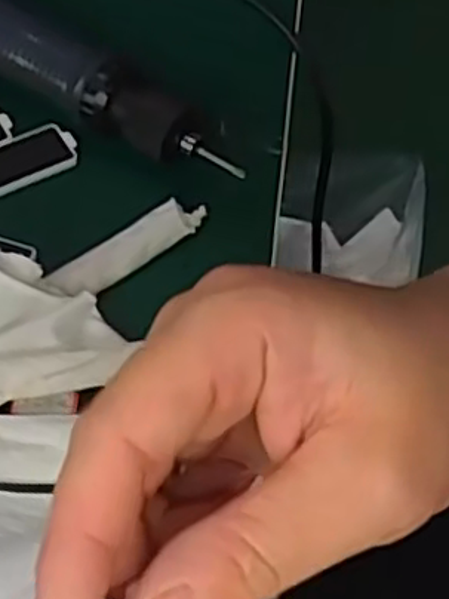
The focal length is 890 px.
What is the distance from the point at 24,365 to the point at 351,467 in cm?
21.2

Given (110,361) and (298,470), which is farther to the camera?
(110,361)

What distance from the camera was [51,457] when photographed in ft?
1.156

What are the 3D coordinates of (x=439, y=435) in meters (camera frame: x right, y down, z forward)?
(0.046, 0.029, 0.197)

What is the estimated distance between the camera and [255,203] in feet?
1.473

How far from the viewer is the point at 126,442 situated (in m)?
0.177

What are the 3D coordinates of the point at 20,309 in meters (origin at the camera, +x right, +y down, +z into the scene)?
(-0.088, 0.004, 0.380)

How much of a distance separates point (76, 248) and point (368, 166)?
22.84 inches

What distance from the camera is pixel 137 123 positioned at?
1.480ft

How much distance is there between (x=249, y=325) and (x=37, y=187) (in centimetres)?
29.0

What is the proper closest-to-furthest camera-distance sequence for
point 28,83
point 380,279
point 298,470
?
point 298,470 → point 28,83 → point 380,279

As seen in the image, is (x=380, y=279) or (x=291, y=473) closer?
(x=291, y=473)

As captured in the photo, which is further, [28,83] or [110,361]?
[28,83]

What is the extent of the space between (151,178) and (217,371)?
0.906 feet

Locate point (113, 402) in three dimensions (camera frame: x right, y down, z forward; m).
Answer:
(-0.022, 0.021, 0.179)

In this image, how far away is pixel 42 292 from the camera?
38.6cm

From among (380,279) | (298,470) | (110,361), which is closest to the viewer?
(298,470)

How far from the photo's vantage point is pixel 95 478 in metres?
0.175

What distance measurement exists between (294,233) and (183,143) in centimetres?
53.5

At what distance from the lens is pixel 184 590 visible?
0.587 ft

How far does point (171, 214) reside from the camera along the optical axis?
1.411 feet

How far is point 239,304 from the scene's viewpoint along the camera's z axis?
7.49 inches

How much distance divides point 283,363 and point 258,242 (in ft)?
0.828
